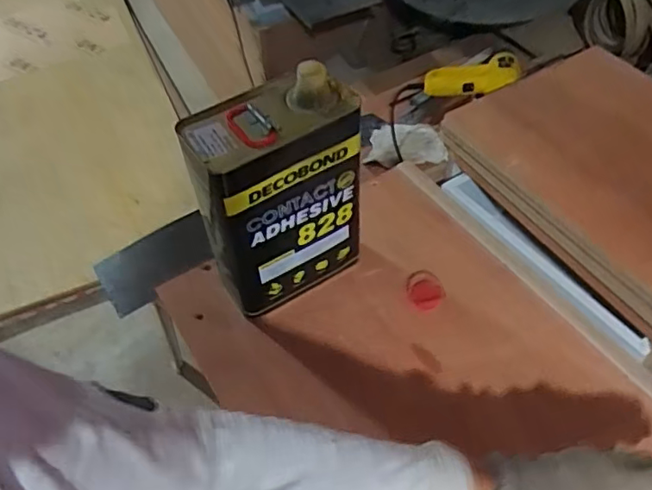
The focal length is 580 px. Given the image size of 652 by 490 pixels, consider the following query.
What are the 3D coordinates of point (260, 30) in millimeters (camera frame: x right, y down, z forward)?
(-175, -574, 1550)

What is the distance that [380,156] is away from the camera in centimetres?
120.2

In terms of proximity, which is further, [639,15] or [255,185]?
[639,15]

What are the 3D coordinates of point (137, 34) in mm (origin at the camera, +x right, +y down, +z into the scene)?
(-680, -758, 2087)

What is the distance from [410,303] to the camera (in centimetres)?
68.2

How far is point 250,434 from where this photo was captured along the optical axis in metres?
0.423

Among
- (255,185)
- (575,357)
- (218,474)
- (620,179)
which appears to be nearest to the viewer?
(218,474)

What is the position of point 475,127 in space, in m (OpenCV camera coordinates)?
(0.272, -0.214, 1.053)

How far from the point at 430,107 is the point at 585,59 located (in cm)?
32.0

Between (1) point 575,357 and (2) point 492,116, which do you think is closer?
(1) point 575,357

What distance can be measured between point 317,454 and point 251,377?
0.237 m

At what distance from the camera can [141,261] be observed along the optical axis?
1260 mm

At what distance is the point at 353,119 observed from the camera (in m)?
0.547

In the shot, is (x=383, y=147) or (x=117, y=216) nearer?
(x=383, y=147)

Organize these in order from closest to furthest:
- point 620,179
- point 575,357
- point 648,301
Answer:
point 575,357 < point 648,301 < point 620,179

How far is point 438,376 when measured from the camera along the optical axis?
632 millimetres

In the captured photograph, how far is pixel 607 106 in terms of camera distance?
1.063 meters

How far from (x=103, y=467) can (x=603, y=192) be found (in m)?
0.903

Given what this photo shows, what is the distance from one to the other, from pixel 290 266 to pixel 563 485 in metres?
0.339

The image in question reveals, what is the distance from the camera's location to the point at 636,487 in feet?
1.476

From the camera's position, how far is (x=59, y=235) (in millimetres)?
1845

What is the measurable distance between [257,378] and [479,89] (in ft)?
2.748

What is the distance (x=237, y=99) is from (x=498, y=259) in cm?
39.3
